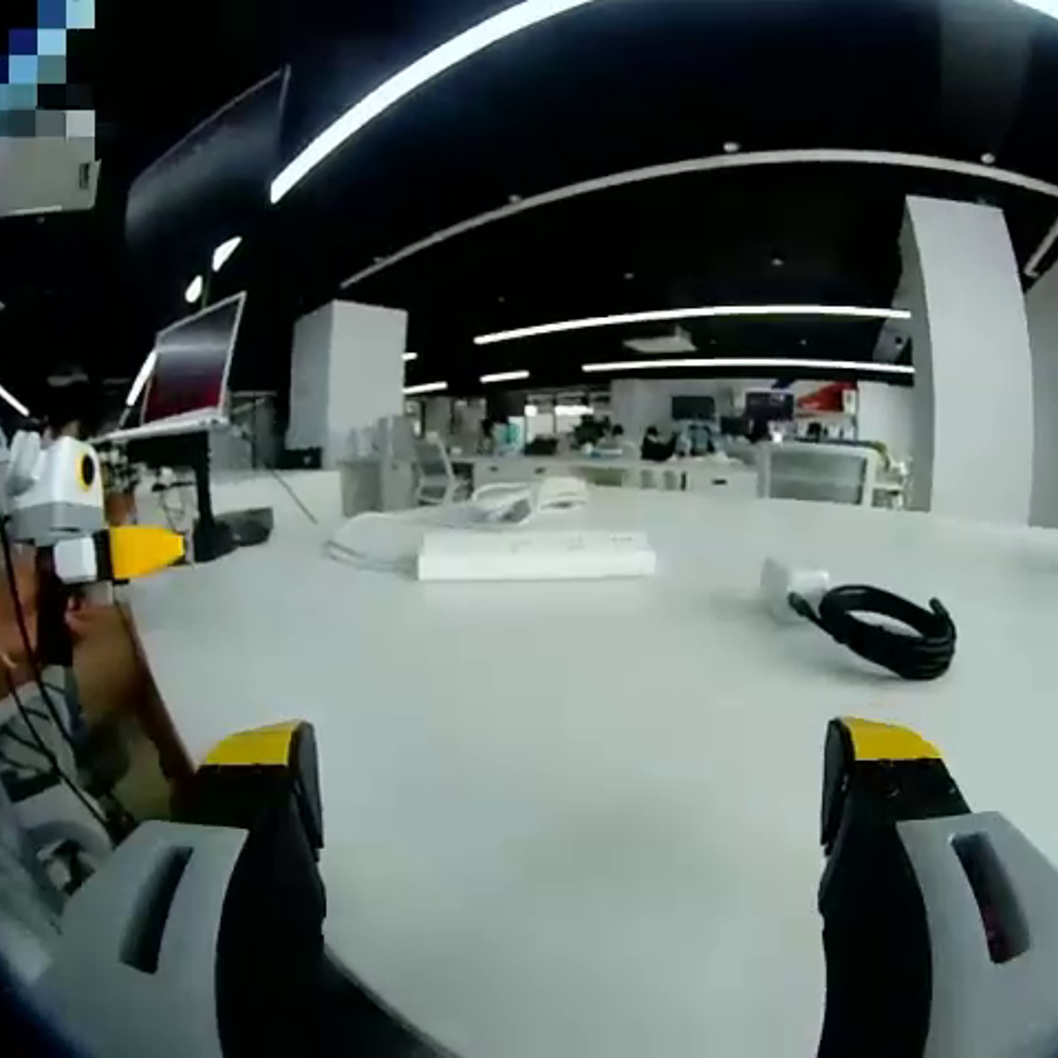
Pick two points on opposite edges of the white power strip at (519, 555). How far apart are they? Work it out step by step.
Real size ≈ 20.5 cm
Endpoints: (419, 555), (653, 555)
Size in the image = 653 - 419 = 234 px
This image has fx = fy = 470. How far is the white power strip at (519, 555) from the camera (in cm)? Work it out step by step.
Distance from the camera = focal length · real size / size in the image = 470 · 20.5 / 234 = 41.2 cm
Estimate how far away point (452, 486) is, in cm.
351.8
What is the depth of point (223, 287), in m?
3.459
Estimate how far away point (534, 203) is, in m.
2.773
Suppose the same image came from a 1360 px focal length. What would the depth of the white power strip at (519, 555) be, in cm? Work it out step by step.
Distance from the camera = focal length · real size / size in the image = 1360 · 20.5 / 234 = 119.1 cm
